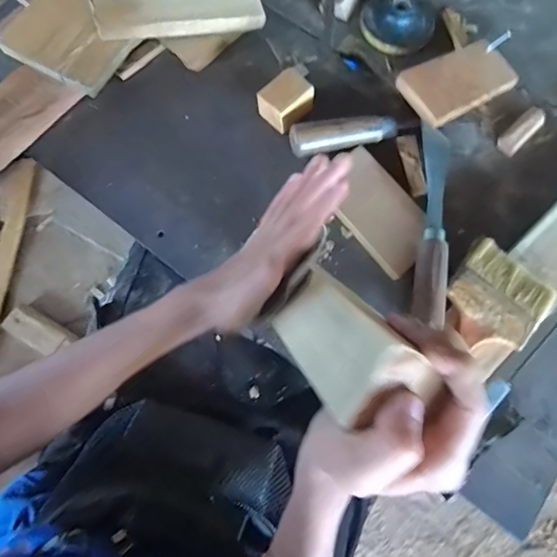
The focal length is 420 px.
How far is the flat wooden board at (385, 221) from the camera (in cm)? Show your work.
Edges: (358, 147), (396, 280)
True span ≈ 14.3 cm
Apparent span = √((396 − 358)² + (280 − 147)²) = 138 px
Depth = focal length × true span / apparent span = 420 × 14.3 / 138 = 43.5 cm
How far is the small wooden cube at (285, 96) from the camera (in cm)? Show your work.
Edges: (259, 115), (304, 73)
True span ≈ 6.9 cm
Apparent span = √((304 − 259)² + (115 − 73)²) = 62 px
Depth = focal length × true span / apparent span = 420 × 6.9 / 62 = 46.7 cm
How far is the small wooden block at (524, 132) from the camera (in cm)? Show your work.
Edges: (543, 109), (500, 152)
True span ≈ 7.1 cm
Apparent span = √((543 − 500)² + (152 − 109)²) = 61 px
Depth = focal length × true span / apparent span = 420 × 7.1 / 61 = 48.9 cm
